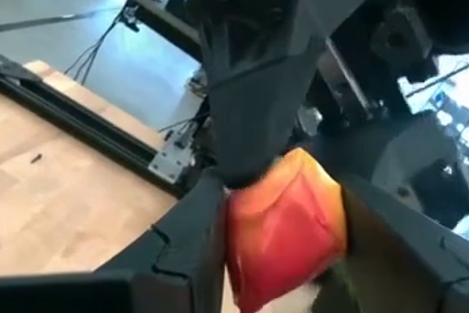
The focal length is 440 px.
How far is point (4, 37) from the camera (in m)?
2.835
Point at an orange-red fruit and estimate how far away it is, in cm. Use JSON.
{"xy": [282, 220], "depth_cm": 9.4}
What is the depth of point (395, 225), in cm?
7.6
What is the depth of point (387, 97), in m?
0.178
